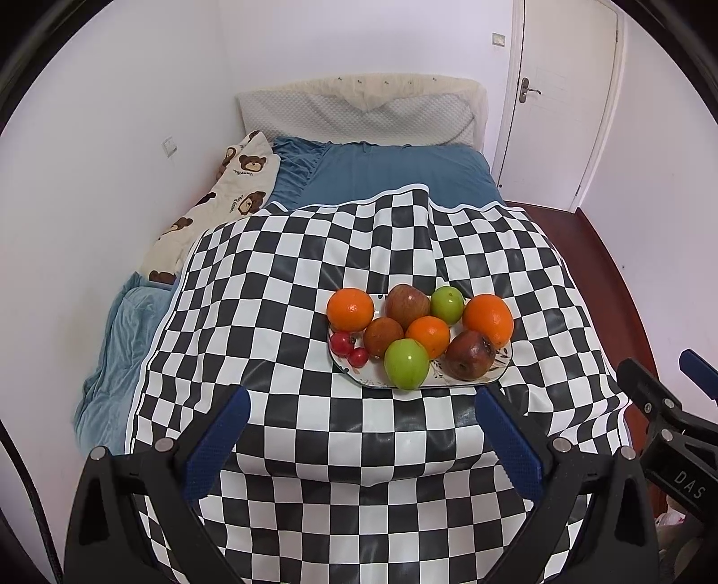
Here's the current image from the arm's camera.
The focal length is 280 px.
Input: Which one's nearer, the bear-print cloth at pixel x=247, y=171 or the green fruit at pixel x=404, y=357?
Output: The green fruit.
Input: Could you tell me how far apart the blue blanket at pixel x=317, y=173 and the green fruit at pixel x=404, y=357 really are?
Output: 1282 mm.
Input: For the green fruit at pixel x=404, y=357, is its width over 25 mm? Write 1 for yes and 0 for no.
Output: 1
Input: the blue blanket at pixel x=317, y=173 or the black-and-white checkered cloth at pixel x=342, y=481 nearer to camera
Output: The black-and-white checkered cloth.
